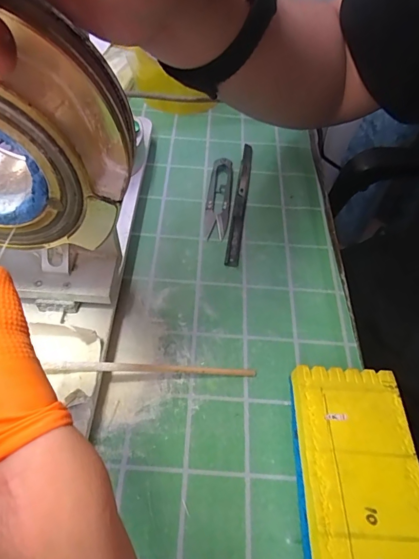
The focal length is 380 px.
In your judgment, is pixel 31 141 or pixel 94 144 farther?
pixel 94 144

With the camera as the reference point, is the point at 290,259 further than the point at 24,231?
Yes

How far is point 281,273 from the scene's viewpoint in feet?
1.084

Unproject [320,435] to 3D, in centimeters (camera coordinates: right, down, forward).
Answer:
(6.6, 9.2, 22.5)

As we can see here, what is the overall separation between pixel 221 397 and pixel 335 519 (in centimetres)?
9.8

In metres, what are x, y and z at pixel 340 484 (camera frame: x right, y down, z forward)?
(0.073, 0.114, 0.210)

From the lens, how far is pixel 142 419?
0.251 meters

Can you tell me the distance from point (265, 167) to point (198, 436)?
279mm

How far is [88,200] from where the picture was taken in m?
0.172

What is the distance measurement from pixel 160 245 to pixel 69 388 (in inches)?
5.86

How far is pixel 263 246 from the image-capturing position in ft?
1.136

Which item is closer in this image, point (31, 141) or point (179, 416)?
point (31, 141)

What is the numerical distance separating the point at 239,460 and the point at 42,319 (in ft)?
0.544

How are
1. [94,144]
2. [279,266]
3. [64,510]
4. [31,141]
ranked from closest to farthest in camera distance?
1. [64,510]
2. [31,141]
3. [94,144]
4. [279,266]

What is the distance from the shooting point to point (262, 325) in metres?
0.298

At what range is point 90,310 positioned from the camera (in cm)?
27.1

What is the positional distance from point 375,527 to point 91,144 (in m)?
0.239

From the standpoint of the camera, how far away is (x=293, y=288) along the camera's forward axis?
320mm

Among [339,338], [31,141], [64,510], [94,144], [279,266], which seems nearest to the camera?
[64,510]

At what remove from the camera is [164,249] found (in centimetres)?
33.6

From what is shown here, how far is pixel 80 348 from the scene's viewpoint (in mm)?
248

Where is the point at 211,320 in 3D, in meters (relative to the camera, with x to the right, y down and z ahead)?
(0.002, 0.032, 0.298)

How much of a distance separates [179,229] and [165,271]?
1.90 inches
